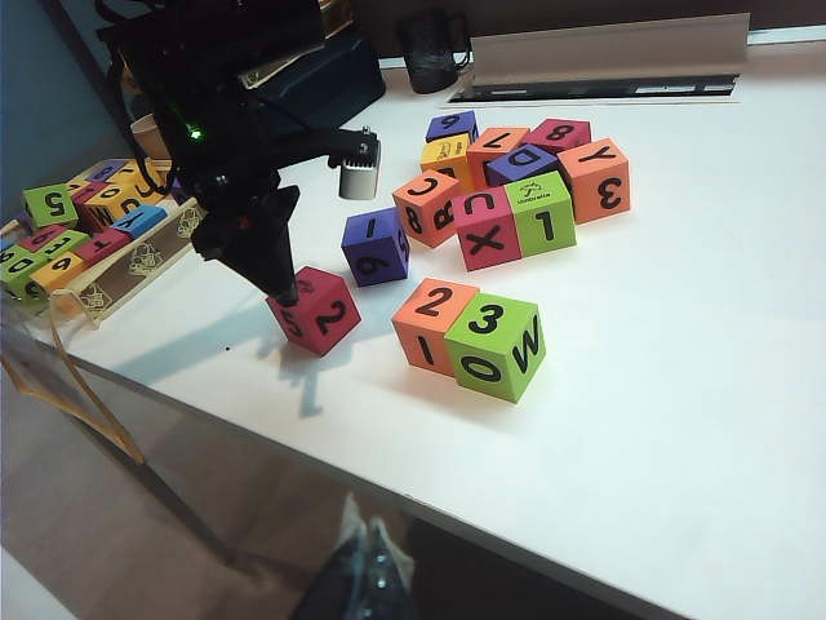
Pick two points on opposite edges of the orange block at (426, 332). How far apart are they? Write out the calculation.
Physical size ≈ 6.9 cm
Edges: (417, 366), (442, 280)
Size in pixels = √((442 - 417)² + (366 - 280)²) = 90 px
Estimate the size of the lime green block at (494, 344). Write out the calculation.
Physical size ≈ 6.9 cm
Edges: (480, 392), (509, 299)
Size in pixels = √((509 - 480)² + (392 - 299)²) = 97 px
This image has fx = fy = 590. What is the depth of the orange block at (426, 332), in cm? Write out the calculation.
Distance = focal length · physical size / size in pixels = 590 · 6.9 / 90 = 45.2 cm
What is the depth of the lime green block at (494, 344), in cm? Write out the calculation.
Distance = focal length · physical size / size in pixels = 590 · 6.9 / 97 = 42.0 cm
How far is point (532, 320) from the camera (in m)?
0.400
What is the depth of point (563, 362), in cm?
42.6
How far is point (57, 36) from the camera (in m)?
2.624
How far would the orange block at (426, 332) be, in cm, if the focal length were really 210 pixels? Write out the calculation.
Distance = focal length · physical size / size in pixels = 210 · 6.9 / 90 = 16.1 cm
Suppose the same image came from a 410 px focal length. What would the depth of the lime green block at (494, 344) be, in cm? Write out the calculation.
Distance = focal length · physical size / size in pixels = 410 · 6.9 / 97 = 29.2 cm
